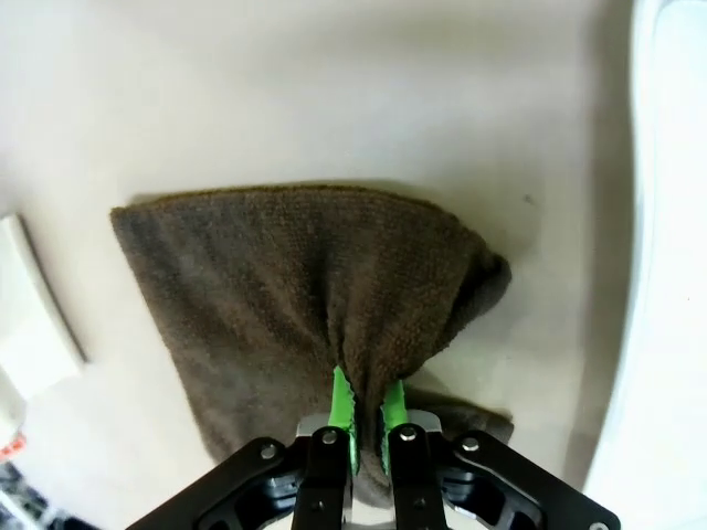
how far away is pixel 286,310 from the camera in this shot Pixel 286,310 sits about 15.5 cm away.
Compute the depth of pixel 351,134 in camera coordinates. It's about 13.1 cm away.
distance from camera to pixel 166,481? About 28.2 cm from the camera.
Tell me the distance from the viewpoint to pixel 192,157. Maybe 14.7 cm.
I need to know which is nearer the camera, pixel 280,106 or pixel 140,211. Going with pixel 280,106.
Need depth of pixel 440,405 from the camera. Depth: 17.3 cm.
